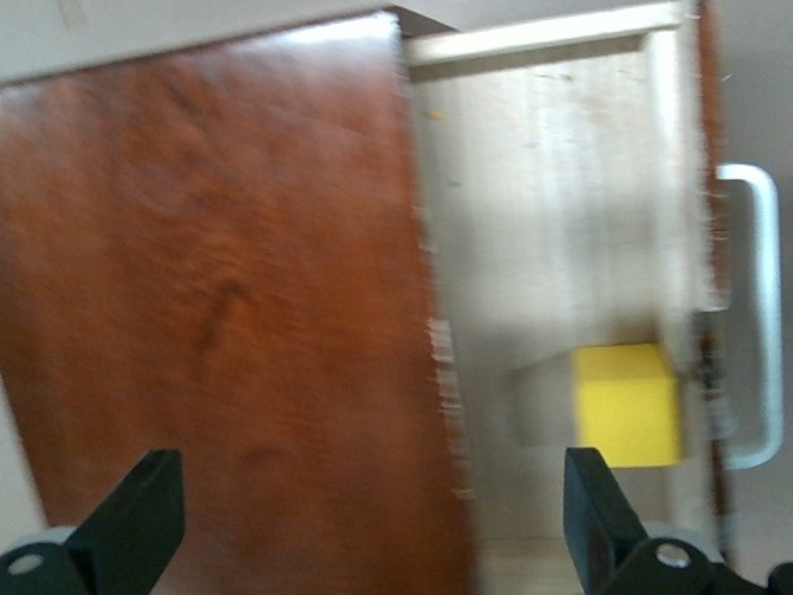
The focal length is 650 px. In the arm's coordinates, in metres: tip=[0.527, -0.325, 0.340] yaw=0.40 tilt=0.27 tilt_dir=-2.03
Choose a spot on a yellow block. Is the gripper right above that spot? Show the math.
Yellow block: at (629, 416)
Spot straight below the gripper: (477, 235)
Gap right in the image ≈ 0.085 m
Gap up in the image ≈ -0.079 m
Image right, in the arm's axes = (cos(yaw), sin(yaw)) = (cos(0.40), sin(0.40)) = (0.921, 0.389)
Image up, in the arm's axes = (-sin(yaw), cos(yaw)) = (-0.389, 0.921)
Move = gap right × image right + gap up × image up = 0.085 × (0.921, 0.389) + (-0.079) × (-0.389, 0.921) = (0.109, -0.040) m
Target = tip + move = (0.527, -0.325) + (0.109, -0.040) = (0.636, -0.365) m
Length of the move = √(0.109² + (-0.040)²) = 0.116 m
Lined up (within 0.02 m)? 0.116 ≥ 0.02, so no
